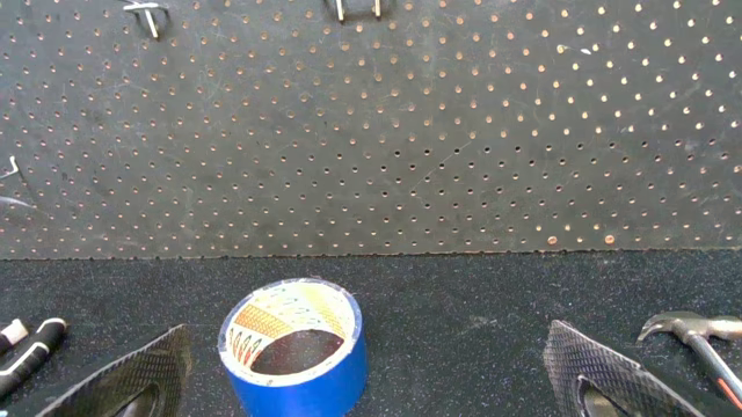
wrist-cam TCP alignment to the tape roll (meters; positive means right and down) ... [-0.061, +0.153]
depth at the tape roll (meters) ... 0.288
